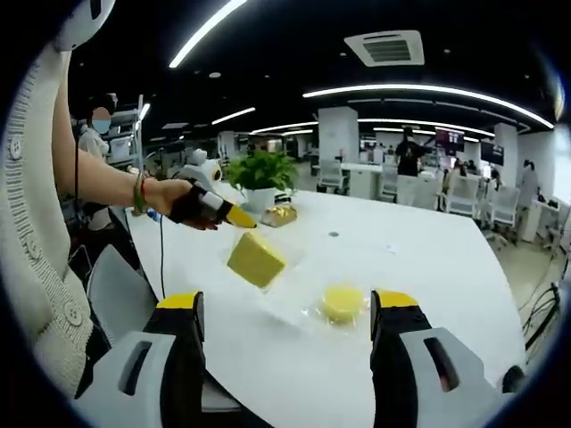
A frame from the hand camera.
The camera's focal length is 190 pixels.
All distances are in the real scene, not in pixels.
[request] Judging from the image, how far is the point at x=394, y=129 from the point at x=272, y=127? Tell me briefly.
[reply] They're about 391.1 cm apart.
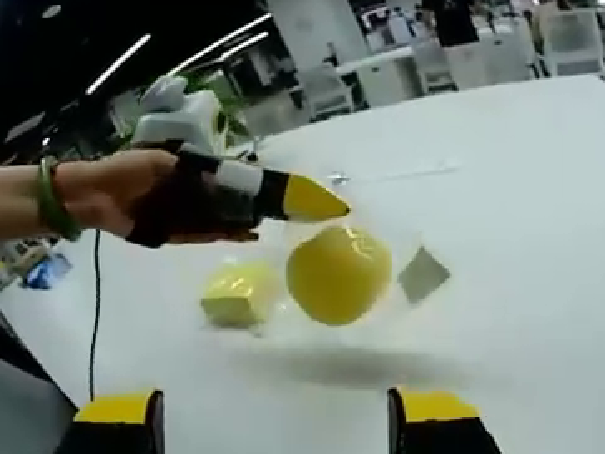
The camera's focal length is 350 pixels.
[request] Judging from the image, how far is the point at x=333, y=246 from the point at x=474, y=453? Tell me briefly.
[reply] They're about 20.1 cm apart.
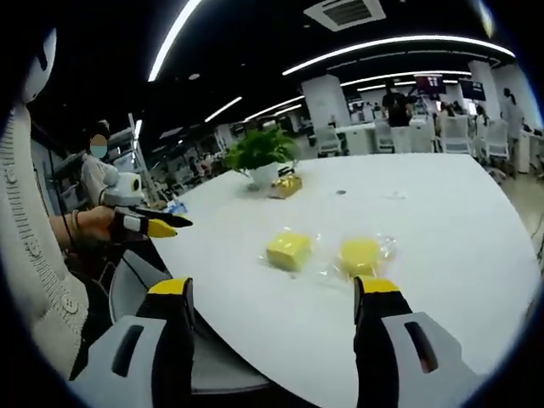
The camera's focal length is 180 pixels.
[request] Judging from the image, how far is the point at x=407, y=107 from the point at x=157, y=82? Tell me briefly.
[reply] They're about 438.5 cm apart.
